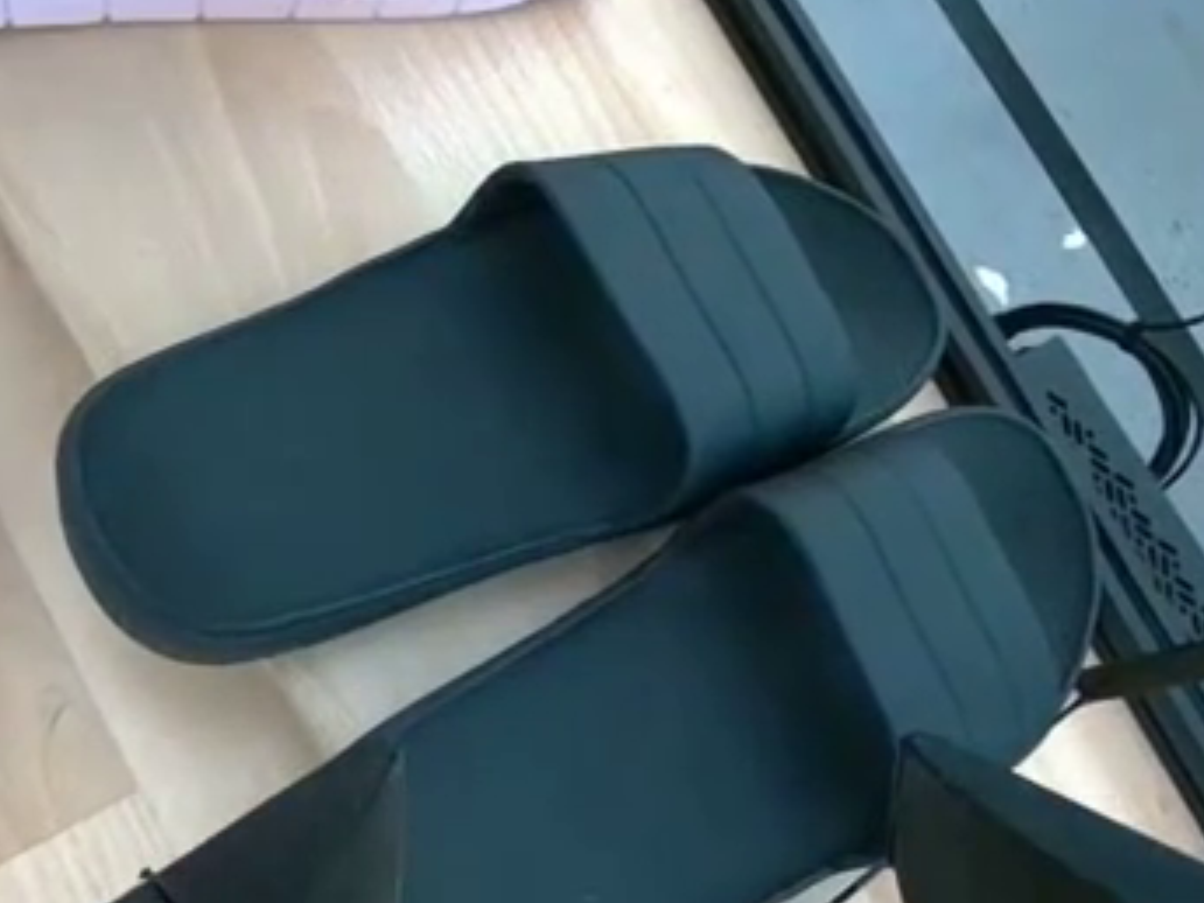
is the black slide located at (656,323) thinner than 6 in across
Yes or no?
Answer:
yes
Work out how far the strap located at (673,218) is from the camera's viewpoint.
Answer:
roughly 10.8 in
